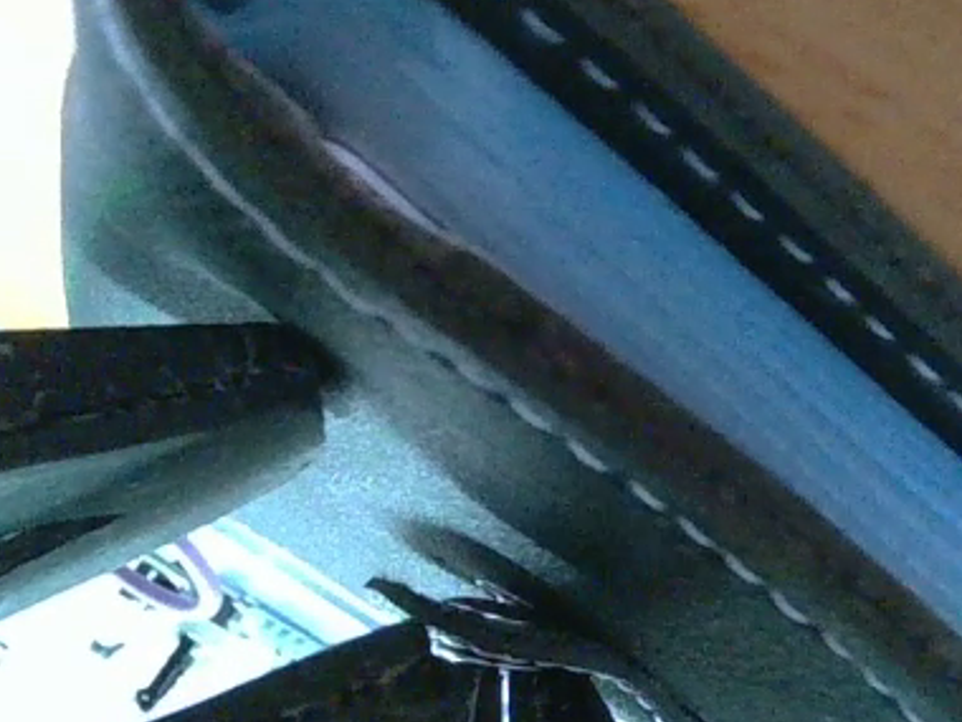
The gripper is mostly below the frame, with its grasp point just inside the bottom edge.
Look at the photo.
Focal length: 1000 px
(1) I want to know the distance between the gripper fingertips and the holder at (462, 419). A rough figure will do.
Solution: Roughly 5 centimeters.
